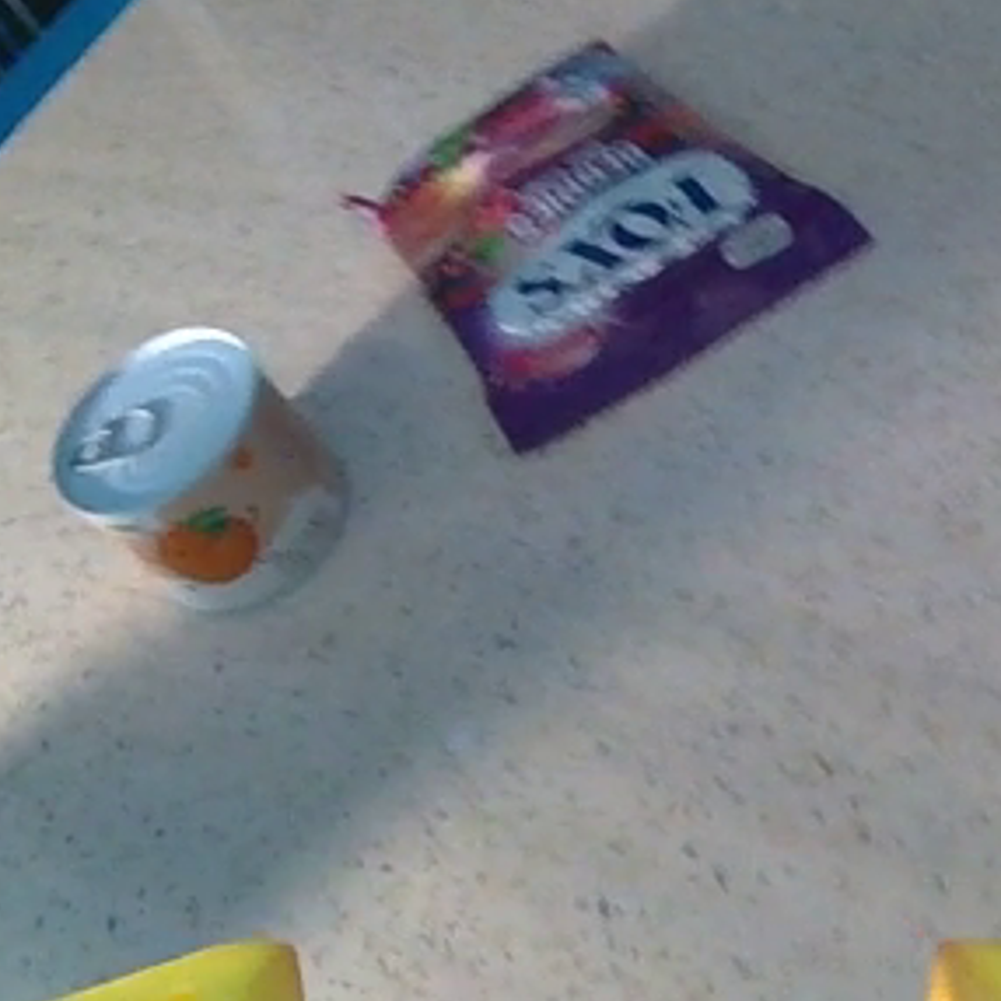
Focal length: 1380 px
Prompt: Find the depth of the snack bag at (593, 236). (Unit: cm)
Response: 45.3 cm.

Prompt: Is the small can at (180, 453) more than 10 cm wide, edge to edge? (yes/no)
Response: No.

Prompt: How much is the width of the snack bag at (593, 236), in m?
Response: 0.115 m.

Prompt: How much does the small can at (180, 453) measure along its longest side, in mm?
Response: 94 mm.

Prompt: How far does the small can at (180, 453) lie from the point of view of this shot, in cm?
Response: 42.2 cm.

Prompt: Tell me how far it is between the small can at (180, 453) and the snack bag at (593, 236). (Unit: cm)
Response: 15.0 cm.

